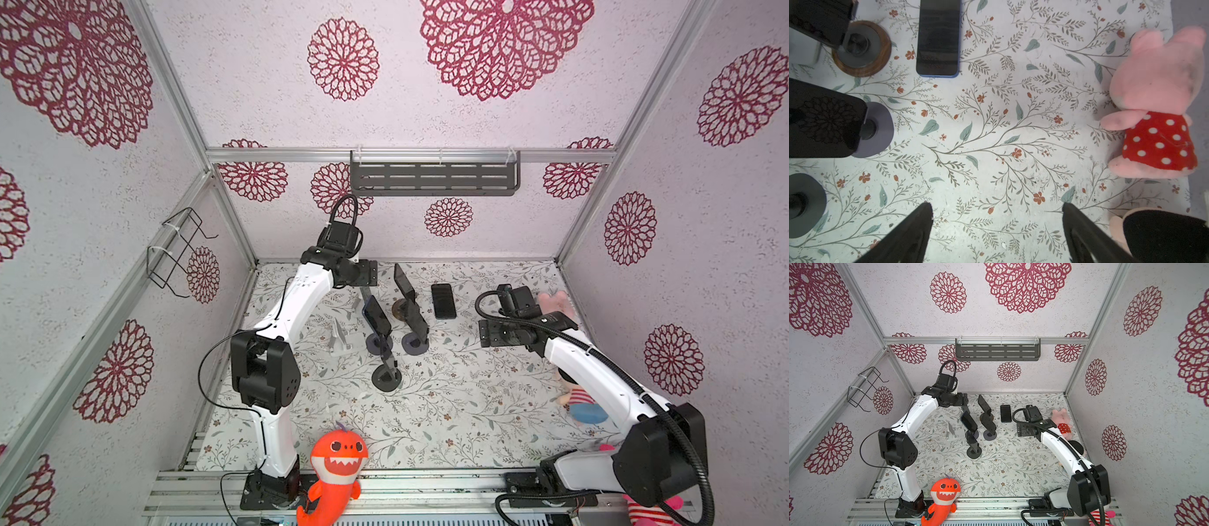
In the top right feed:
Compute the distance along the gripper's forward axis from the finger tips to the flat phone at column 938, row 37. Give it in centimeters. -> About 23.1 centimeters.
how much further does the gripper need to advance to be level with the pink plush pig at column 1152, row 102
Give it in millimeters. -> About 126 millimeters.
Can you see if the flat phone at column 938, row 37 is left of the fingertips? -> Yes.
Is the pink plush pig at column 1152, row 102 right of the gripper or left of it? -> Right.
